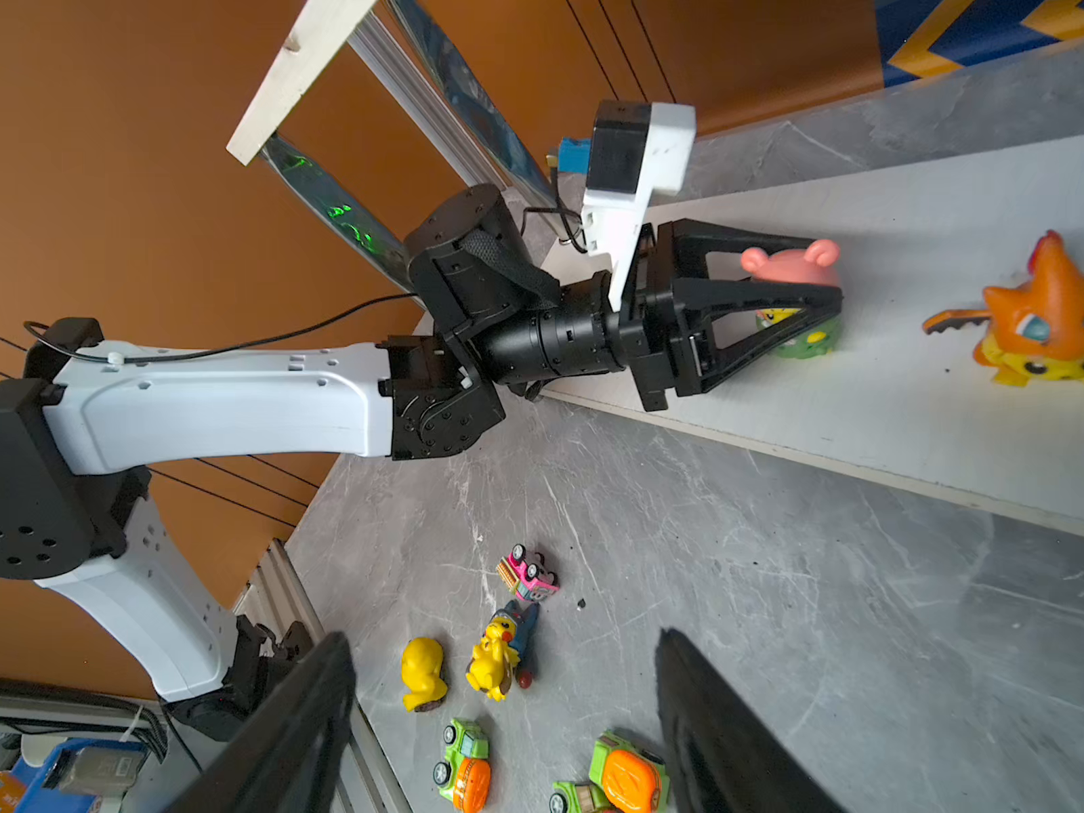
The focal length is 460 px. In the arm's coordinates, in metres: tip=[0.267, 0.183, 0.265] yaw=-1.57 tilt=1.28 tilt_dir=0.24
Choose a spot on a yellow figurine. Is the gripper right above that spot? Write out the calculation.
Yellow figurine: pixel (424, 653)
Where the gripper would land: (793, 754)
Offset right in the image ≈ -0.269 m
Offset up in the image ≈ 0.085 m
Image right, in the arm's axes = (cos(yaw), sin(yaw)) = (cos(-1.57), sin(-1.57)) = (0.001, -1.000)
Image up, in the arm's axes = (-sin(yaw), cos(yaw)) = (1.000, 0.001)
Move = offset right × image right + offset up × image up = -0.269 × (0.001, -1.000) + 0.085 × (1.000, 0.001) = (0.085, 0.269) m
Target = tip + move = (0.267, 0.183) + (0.085, 0.269) = (0.352, 0.452) m
Length of the move = √(0.085² + 0.269²) = 0.282 m
Lined up (within 0.02 m)? 0.282 ≥ 0.02, so no
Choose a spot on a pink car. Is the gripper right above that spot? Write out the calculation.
Pink car: pixel (524, 574)
Where the gripper would land: (793, 754)
Offset right in the image ≈ -0.153 m
Offset up in the image ≈ 0.122 m
Image right, in the arm's axes = (cos(yaw), sin(yaw)) = (cos(-1.57), sin(-1.57)) = (0.001, -1.000)
Image up, in the arm's axes = (-sin(yaw), cos(yaw)) = (1.000, 0.001)
Move = offset right × image right + offset up × image up = -0.153 × (0.001, -1.000) + 0.122 × (1.000, 0.001) = (0.122, 0.153) m
Target = tip + move = (0.267, 0.183) + (0.122, 0.153) = (0.389, 0.336) m
Length of the move = √(0.122² + 0.153²) = 0.196 m
Lined up (within 0.02 m)? 0.196 ≥ 0.02, so no
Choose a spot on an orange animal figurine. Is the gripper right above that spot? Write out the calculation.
Orange animal figurine: pixel (1034, 311)
Where the gripper would land: (793, 754)
Offset right in the image ≈ 0.156 m
Offset up in the image ≈ 0.107 m
Image right, in the arm's axes = (cos(yaw), sin(yaw)) = (cos(-1.57), sin(-1.57)) = (0.001, -1.000)
Image up, in the arm's axes = (-sin(yaw), cos(yaw)) = (1.000, 0.001)
Move = offset right × image right + offset up × image up = 0.156 × (0.001, -1.000) + 0.107 × (1.000, 0.001) = (0.107, -0.156) m
Target = tip + move = (0.267, 0.183) + (0.107, -0.156) = (0.374, 0.027) m
Length of the move = √(0.107² + (-0.156)²) = 0.189 m
Lined up (within 0.02 m)? 0.189 ≥ 0.02, so no
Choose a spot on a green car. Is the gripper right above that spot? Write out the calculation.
Green car: pixel (627, 772)
Where the gripper would land: (793, 754)
Offset right in the image ≈ -0.082 m
Offset up in the image ≈ -0.004 m
Image right, in the arm's axes = (cos(yaw), sin(yaw)) = (cos(-1.57), sin(-1.57)) = (0.001, -1.000)
Image up, in the arm's axes = (-sin(yaw), cos(yaw)) = (1.000, 0.001)
Move = offset right × image right + offset up × image up = -0.082 × (0.001, -1.000) + (-0.004) × (1.000, 0.001) = (-0.004, 0.082) m
Target = tip + move = (0.267, 0.183) + (-0.004, 0.082) = (0.263, 0.265) m
Length of the move = √((-0.004)² + 0.082²) = 0.082 m
Lined up (within 0.02 m)? 0.082 ≥ 0.02, so no
